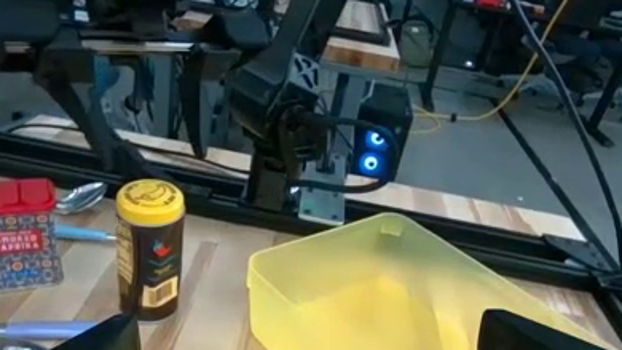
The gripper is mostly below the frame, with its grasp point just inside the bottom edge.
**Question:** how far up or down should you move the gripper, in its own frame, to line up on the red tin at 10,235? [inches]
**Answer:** 2.9 in down

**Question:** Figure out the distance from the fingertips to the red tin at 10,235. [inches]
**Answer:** 14.5 in

